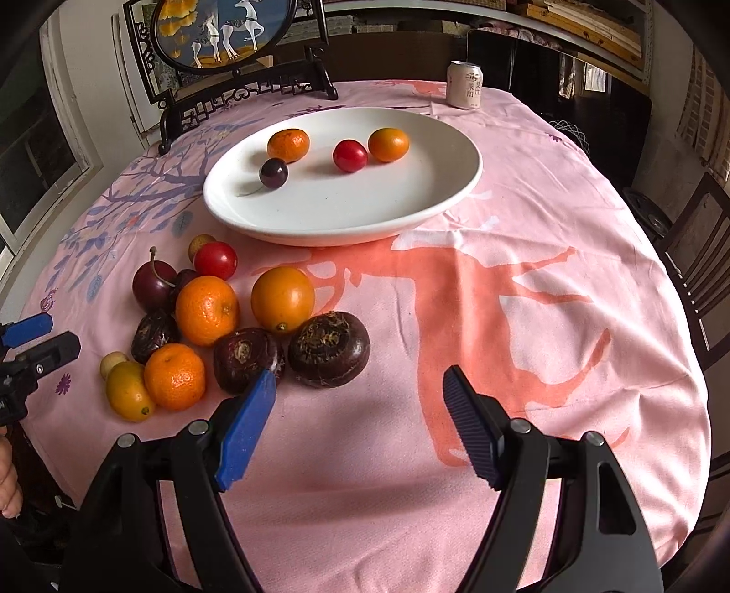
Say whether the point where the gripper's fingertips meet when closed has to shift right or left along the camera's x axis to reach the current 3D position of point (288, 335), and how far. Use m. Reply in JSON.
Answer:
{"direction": "left", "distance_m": 0.039}

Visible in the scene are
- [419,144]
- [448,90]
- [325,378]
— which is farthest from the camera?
[448,90]

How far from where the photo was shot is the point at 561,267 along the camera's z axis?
6.59 inches

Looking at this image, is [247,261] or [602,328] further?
[247,261]

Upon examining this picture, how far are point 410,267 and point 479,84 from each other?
0.430m

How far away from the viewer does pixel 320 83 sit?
0.476 meters

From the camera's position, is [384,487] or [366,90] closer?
[384,487]

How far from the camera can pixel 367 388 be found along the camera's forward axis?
13.7 cm

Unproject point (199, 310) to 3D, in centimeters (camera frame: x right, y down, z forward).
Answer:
(-8.8, 0.7, 13.5)

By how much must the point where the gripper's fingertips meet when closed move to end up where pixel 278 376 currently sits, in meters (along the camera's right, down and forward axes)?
(-0.042, 0.002, 0.001)

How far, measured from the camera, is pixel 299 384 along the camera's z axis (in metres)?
0.140

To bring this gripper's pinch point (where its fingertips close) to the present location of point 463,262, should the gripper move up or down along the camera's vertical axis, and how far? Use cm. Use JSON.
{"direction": "up", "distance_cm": 6.0}

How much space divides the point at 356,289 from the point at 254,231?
73 millimetres

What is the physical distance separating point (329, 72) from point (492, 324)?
127.3cm

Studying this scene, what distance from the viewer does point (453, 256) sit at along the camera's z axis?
7.12 inches

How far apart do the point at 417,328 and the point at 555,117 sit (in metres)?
2.612

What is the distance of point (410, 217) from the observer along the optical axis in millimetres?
157

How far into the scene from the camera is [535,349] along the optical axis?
0.136 m

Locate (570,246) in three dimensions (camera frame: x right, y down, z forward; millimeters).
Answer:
(169, -42, 179)

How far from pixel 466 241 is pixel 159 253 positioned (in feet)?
0.883

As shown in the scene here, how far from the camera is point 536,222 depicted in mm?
196

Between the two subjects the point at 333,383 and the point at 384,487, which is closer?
the point at 384,487

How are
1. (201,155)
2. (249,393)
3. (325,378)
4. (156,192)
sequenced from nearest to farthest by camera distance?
1. (249,393)
2. (325,378)
3. (156,192)
4. (201,155)

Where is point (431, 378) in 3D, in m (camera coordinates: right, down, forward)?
(0.036, 0.041, 0.137)

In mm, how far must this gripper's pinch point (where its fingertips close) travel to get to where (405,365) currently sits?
26

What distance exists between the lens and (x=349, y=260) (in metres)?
0.189

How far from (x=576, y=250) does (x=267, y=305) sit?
0.229 m
